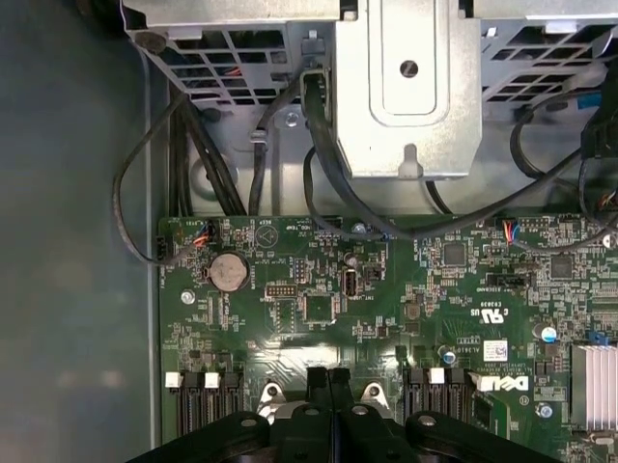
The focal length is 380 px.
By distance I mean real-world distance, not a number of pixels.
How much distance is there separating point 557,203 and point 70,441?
0.262m

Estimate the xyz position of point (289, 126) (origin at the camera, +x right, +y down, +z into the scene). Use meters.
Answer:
(-0.010, -0.063, 0.221)

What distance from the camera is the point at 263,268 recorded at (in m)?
0.211

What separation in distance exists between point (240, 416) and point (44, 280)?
0.078 meters

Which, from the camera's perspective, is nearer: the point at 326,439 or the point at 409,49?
the point at 326,439

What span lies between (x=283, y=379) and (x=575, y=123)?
0.222 m

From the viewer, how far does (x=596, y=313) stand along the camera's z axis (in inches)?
8.12

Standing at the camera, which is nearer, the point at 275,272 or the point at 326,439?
the point at 326,439

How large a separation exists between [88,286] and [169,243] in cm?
6.2

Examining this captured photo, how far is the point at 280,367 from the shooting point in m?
0.211

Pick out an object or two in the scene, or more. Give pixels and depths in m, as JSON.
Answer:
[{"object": "grey metal drive cage", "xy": [406, 87], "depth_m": 0.126}, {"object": "green motherboard", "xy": [309, 309], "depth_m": 0.210}]

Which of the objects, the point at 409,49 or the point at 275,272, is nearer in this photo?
the point at 409,49

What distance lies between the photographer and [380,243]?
20.9cm

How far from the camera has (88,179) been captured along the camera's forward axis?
0.151 meters

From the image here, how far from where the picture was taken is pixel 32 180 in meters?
0.119

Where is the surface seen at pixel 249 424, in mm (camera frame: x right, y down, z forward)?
(-16, 53, 107)

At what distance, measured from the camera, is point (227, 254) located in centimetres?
20.5

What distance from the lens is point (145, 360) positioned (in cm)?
20.1
